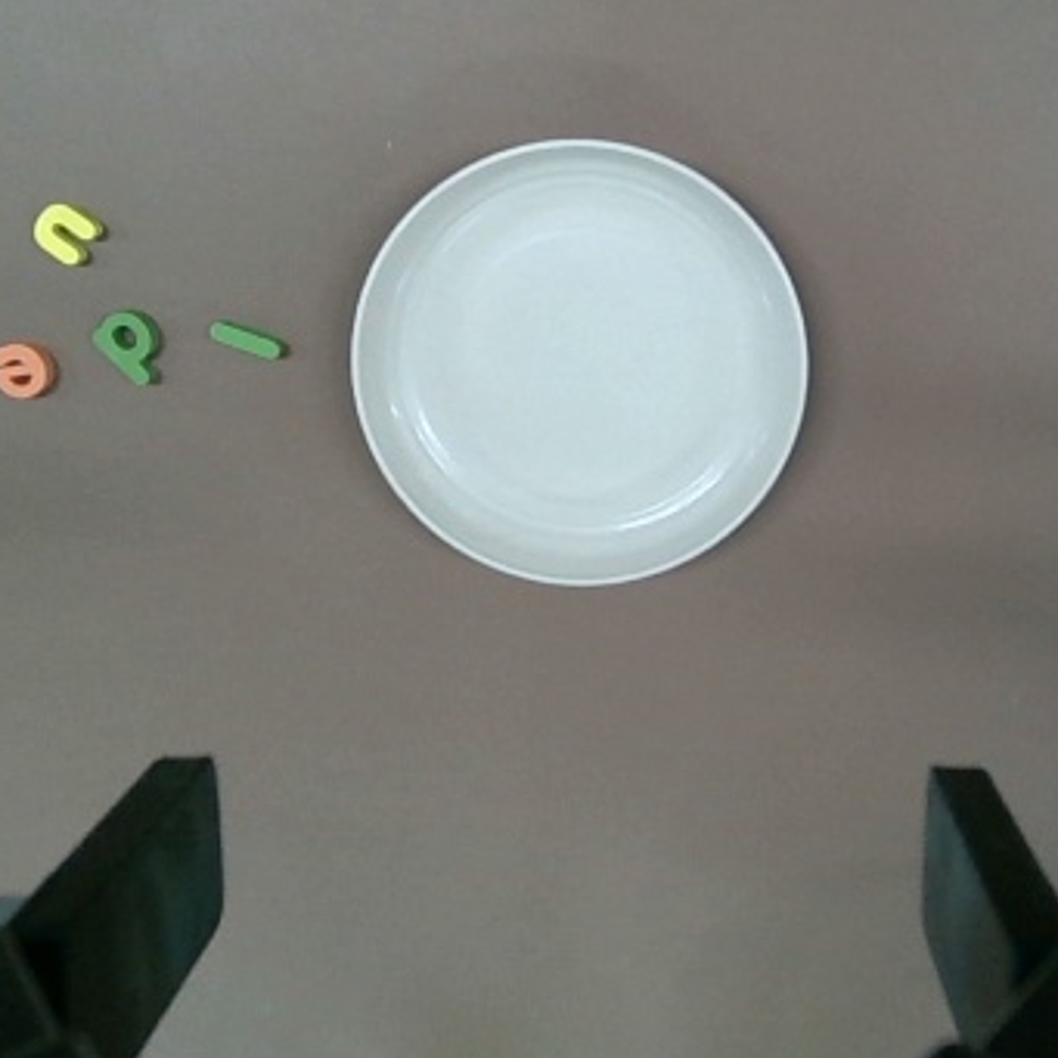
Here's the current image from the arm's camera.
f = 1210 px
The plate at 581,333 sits 0.541 m from the camera.
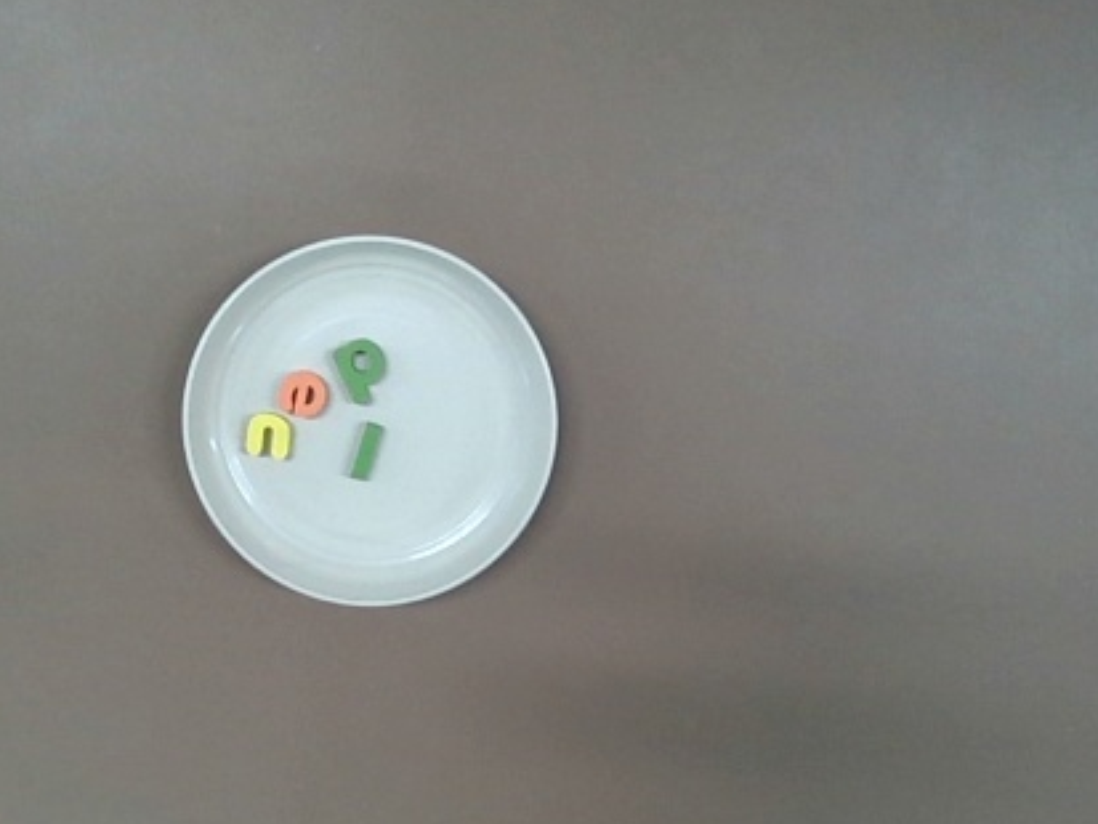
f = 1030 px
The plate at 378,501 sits 0.574 m from the camera.
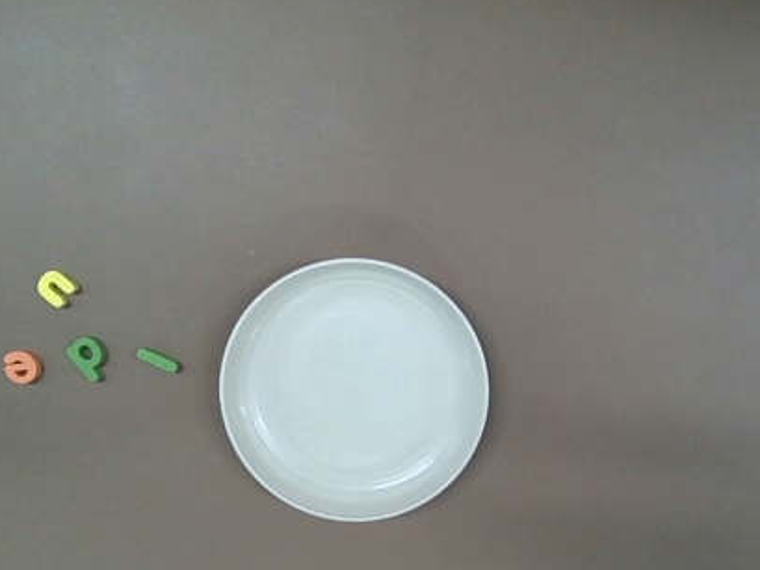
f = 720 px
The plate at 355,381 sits 0.550 m from the camera.
